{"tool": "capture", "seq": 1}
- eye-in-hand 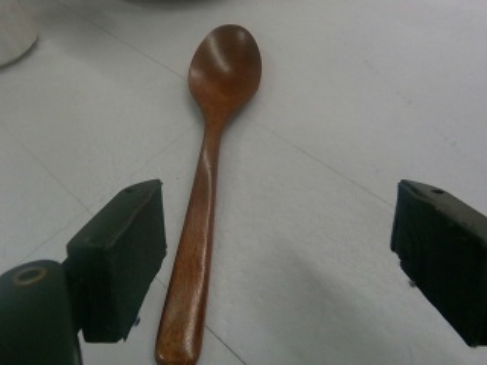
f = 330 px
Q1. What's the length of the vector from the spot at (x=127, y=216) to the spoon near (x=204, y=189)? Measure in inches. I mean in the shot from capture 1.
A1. 2.9

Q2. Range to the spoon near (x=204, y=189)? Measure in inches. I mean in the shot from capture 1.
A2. 5.9

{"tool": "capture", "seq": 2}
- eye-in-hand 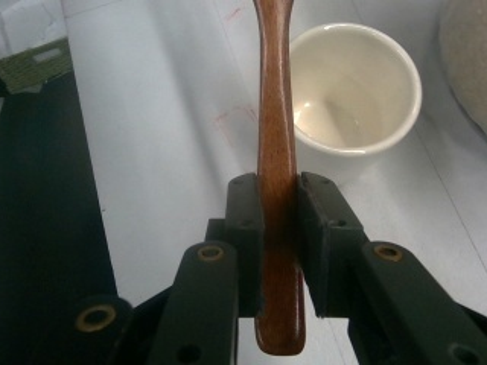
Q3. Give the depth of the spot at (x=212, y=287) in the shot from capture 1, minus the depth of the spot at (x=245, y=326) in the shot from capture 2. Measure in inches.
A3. -1.9

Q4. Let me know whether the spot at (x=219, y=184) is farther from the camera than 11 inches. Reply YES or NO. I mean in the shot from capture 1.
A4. NO.

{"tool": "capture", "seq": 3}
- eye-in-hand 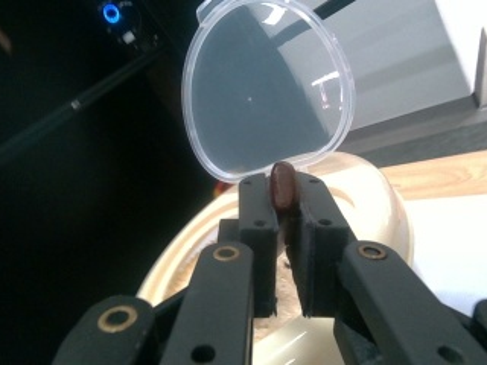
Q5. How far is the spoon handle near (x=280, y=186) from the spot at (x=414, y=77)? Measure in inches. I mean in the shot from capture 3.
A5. 72.5

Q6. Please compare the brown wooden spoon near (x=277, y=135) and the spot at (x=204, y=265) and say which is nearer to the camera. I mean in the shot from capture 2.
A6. spot at (x=204, y=265)

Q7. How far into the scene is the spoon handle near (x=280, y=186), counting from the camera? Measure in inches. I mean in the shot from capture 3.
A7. 3.8

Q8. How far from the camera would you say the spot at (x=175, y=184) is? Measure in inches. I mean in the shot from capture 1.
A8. 6.3

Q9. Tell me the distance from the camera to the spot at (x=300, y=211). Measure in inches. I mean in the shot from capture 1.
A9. 6.0

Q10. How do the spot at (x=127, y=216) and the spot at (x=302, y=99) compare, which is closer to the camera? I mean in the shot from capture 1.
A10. spot at (x=127, y=216)

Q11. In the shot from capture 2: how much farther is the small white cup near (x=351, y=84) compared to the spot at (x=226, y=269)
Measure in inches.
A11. 4.4

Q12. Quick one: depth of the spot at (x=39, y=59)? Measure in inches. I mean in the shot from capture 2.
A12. 34.9

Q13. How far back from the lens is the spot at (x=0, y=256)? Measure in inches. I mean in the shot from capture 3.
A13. 40.1

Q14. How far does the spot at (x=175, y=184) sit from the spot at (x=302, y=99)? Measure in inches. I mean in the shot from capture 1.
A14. 3.5

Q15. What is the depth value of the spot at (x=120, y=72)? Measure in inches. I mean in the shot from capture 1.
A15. 8.2

